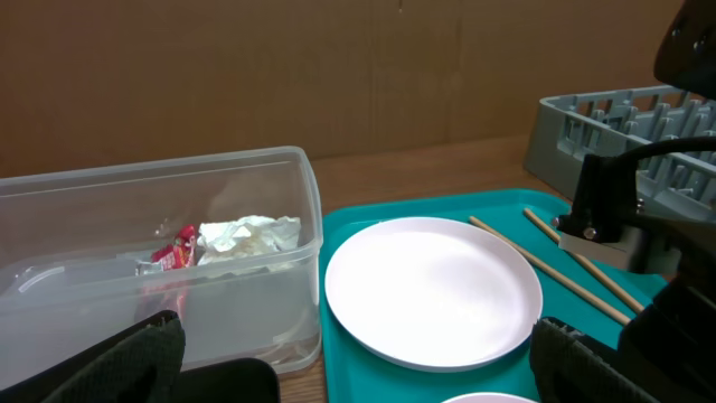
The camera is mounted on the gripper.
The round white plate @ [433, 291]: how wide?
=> 18.2cm.
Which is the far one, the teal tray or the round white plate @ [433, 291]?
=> The round white plate.
